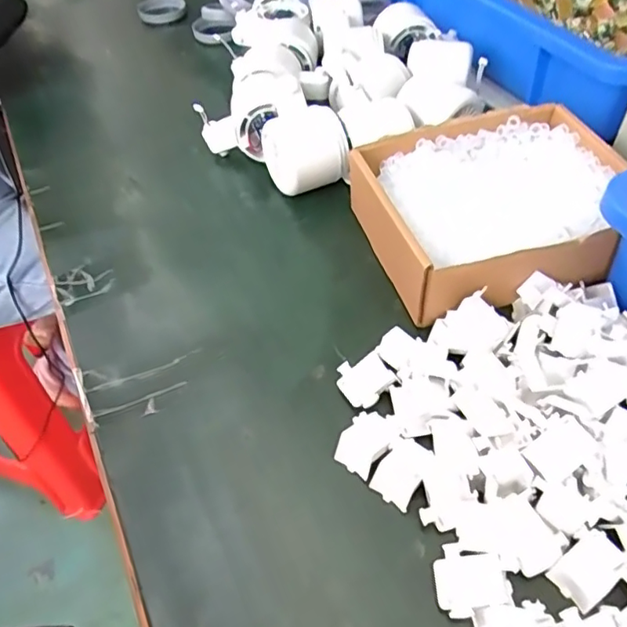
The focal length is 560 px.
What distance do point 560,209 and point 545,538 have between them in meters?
0.205

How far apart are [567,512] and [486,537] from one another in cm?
3.9

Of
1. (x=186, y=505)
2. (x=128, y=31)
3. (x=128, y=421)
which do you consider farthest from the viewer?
(x=128, y=31)

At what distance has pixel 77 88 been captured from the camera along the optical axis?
1.940 feet

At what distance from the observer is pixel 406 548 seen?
26.4 centimetres

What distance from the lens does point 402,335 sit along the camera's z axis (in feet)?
1.089

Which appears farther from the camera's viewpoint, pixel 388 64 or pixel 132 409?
pixel 388 64

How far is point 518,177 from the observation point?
0.388m

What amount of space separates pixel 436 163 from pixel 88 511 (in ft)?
3.070

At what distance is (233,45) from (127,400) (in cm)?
44.4

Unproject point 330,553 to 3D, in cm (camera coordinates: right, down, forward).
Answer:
(0.8, 11.5, 26.6)

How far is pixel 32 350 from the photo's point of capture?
1.007m

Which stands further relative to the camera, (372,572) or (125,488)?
(125,488)

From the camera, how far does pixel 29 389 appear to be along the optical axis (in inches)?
32.75

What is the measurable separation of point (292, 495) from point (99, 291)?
0.652 feet

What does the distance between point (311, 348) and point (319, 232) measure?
12.2 centimetres

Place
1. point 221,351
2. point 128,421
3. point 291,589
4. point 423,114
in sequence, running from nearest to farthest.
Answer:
point 291,589
point 128,421
point 221,351
point 423,114

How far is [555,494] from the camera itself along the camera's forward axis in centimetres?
25.6

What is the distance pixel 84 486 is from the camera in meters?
1.008

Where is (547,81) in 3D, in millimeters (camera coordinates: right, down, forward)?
(197, -195, 468)

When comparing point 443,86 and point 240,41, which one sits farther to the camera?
point 240,41

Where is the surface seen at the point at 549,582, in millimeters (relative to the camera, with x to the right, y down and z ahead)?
(106, 122, 251)

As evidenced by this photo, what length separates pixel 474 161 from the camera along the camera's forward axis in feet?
1.347
